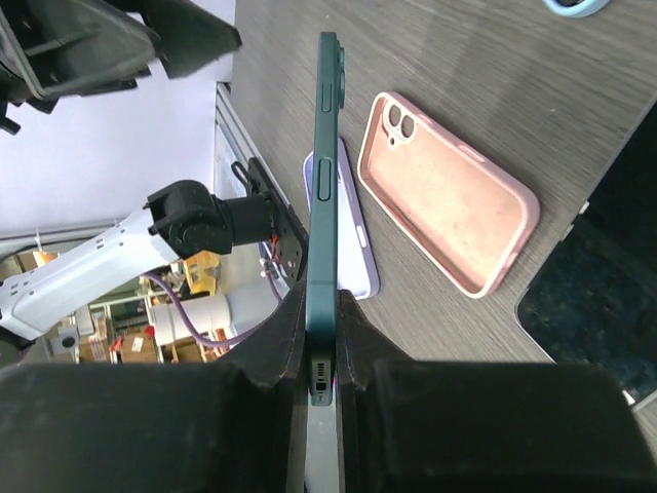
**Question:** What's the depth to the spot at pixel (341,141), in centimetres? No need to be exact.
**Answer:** Somewhere near 36 centimetres.

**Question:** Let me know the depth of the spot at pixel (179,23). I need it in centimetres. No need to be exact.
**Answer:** Its depth is about 29 centimetres.

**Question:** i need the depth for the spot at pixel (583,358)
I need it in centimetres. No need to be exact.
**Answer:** Approximately 19 centimetres.

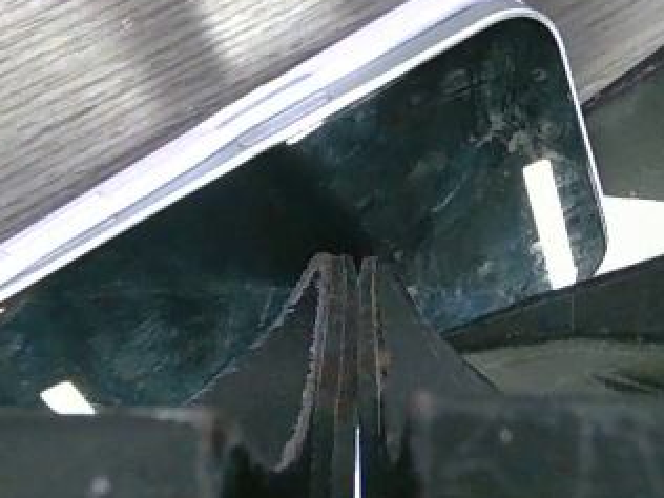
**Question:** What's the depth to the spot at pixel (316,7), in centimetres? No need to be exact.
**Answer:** Somewhere near 15 centimetres.

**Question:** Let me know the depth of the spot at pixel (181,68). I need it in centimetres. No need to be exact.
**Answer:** Its depth is about 14 centimetres.

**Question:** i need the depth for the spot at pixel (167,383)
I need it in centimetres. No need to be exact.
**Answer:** Approximately 15 centimetres.

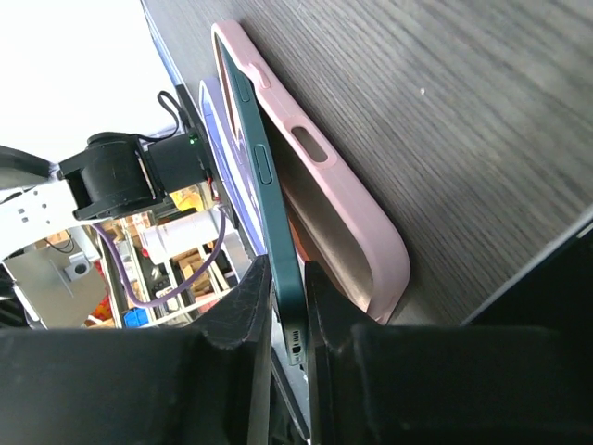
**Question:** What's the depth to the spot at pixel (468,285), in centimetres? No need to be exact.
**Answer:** Somewhere near 9 centimetres.

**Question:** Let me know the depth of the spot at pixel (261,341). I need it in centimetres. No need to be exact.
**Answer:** Its depth is about 8 centimetres.

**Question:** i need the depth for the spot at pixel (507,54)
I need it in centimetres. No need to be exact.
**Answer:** Approximately 6 centimetres.

